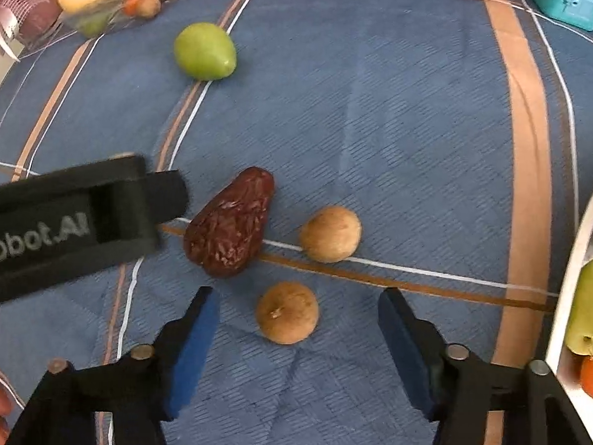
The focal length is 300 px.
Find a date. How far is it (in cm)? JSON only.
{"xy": [224, 236], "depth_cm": 12.4}
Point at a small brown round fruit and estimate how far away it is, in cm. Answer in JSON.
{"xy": [287, 310], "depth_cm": 11.6}
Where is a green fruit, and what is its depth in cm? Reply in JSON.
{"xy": [205, 50], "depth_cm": 16.6}
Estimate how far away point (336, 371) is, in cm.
12.3
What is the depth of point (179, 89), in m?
0.193
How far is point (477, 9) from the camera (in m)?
0.161
